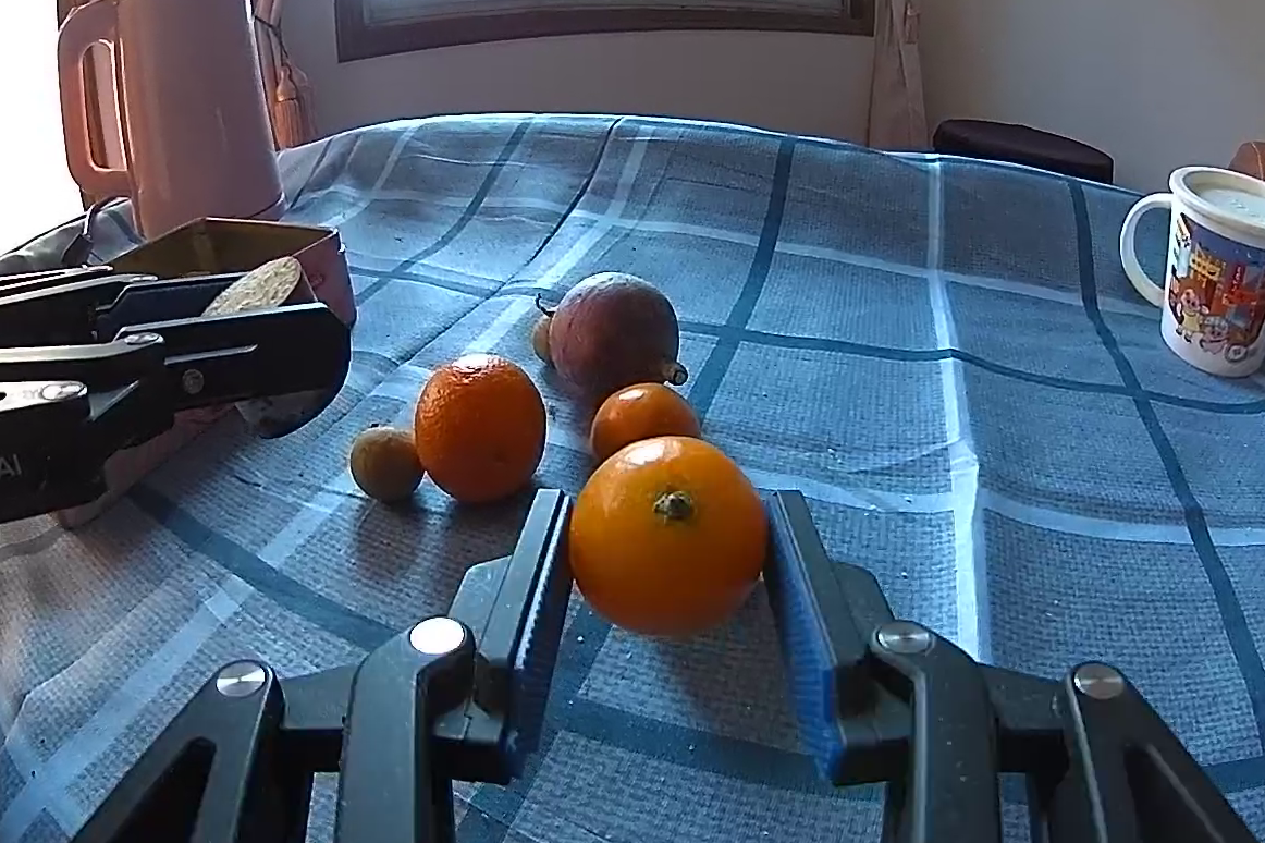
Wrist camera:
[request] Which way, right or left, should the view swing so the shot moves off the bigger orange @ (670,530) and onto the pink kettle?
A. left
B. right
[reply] A
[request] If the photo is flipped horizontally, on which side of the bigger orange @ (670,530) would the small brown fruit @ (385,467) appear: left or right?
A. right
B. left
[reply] A
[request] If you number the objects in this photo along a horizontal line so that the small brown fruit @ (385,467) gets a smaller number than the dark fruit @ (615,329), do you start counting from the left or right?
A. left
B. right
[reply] A
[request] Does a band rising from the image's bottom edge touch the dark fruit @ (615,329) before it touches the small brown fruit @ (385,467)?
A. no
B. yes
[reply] A
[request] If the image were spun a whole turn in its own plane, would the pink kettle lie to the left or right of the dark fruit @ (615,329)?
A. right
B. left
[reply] B
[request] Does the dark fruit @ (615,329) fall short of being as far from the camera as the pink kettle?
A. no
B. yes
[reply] B
